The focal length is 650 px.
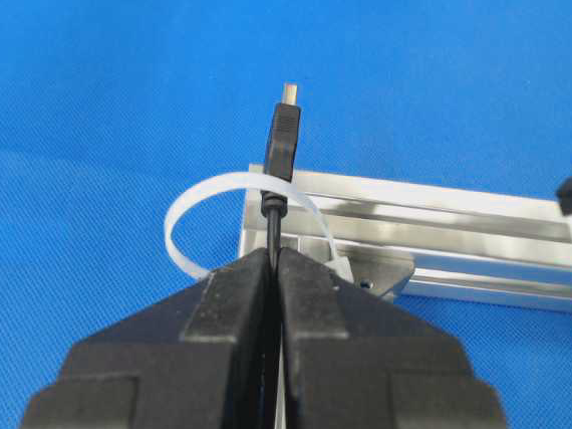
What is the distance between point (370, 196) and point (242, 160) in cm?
6.6

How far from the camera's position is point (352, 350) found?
0.088 metres

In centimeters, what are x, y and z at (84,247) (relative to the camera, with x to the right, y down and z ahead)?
(-7.2, 1.2, 23.3)

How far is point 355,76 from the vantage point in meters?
0.308

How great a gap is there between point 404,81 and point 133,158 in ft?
0.436

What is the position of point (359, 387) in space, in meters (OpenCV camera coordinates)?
(0.009, 0.021, 0.080)

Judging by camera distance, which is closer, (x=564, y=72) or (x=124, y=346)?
(x=124, y=346)

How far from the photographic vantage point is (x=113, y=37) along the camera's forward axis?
30.3 cm

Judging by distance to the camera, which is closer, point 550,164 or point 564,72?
point 550,164

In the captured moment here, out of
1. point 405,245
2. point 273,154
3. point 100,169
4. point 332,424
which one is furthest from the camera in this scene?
point 100,169

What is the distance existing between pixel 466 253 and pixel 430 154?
0.079 m

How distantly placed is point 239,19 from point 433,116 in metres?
0.106

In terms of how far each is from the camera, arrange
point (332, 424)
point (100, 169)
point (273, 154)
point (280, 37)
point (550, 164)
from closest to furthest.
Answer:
1. point (332, 424)
2. point (273, 154)
3. point (100, 169)
4. point (550, 164)
5. point (280, 37)

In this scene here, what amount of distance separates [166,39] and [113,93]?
0.043m

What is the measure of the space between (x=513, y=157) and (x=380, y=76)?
0.234 feet

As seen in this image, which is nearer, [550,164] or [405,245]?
[405,245]

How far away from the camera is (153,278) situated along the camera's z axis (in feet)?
0.751

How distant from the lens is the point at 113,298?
0.729ft

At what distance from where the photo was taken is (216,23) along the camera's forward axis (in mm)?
319

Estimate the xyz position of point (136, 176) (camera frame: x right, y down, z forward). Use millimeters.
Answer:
(-58, -15, 256)

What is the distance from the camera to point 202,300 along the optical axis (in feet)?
0.364

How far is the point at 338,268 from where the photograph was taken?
0.194m

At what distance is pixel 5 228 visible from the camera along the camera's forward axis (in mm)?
233
